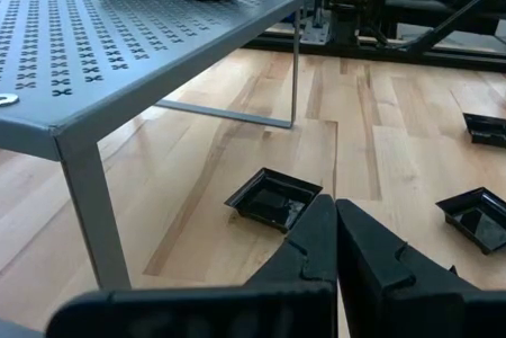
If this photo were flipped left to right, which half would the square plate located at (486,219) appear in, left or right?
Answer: Left
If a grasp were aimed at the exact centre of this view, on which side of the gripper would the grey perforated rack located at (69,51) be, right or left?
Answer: Left
